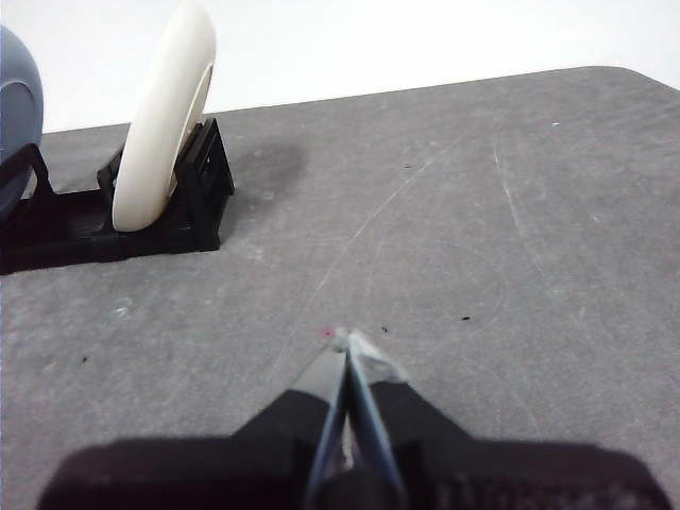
Query: The spot at pixel [478, 114] is it farther from camera than the spot at pixel [392, 389]? (yes/no)
Result: yes
Query: Estimate the distance from the camera to the spot at pixel [114, 128]. Use inches.
Result: 28.3 inches
Query: Please determine how far apart the spot at pixel [98, 375] and the spot at pixel [252, 236] are. Use inches.
Result: 6.5 inches
